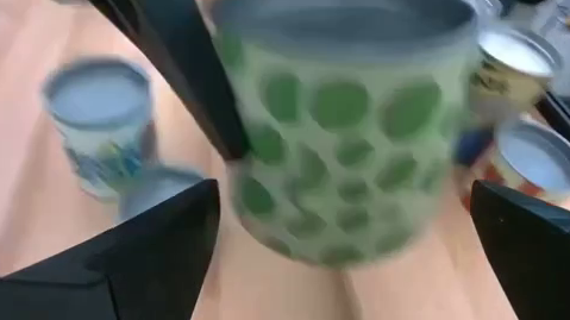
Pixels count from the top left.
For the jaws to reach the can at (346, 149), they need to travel 0 cm to the left, 3 cm up and 3 cm back.
